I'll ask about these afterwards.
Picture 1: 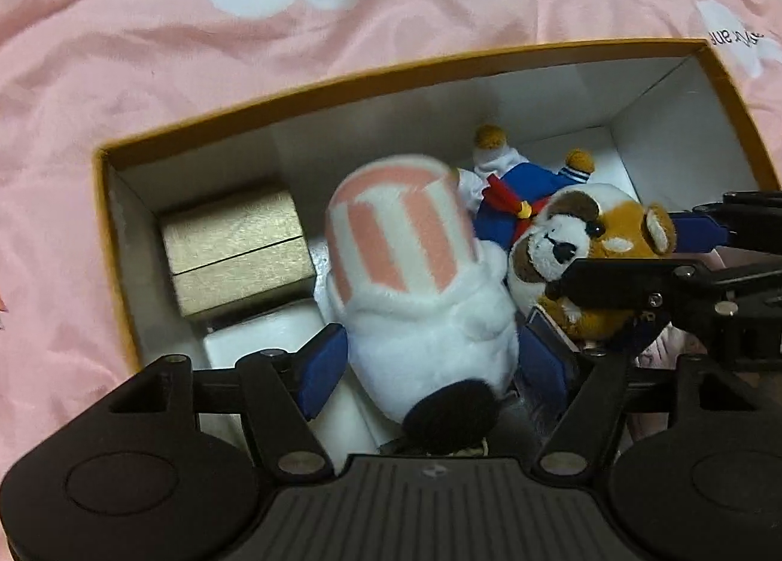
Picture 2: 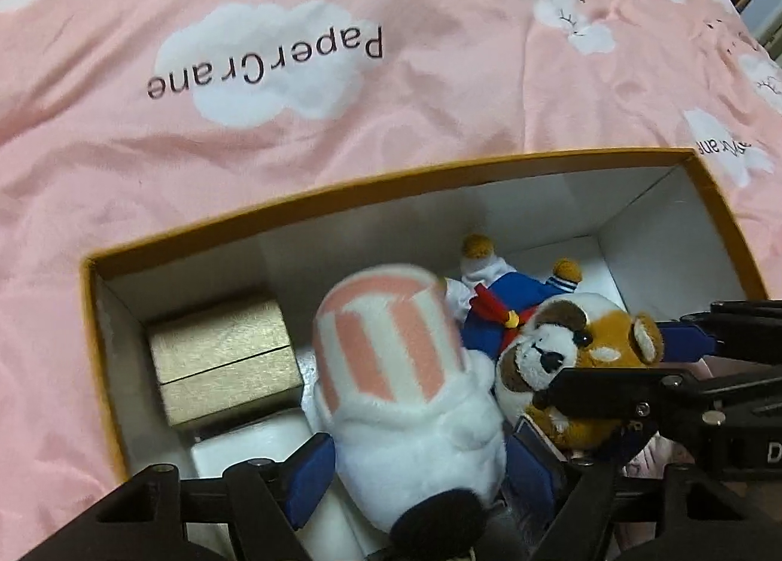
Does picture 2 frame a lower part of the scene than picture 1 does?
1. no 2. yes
1. no

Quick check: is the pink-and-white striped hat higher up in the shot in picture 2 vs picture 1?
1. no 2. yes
1. no

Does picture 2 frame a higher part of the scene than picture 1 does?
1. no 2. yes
2. yes

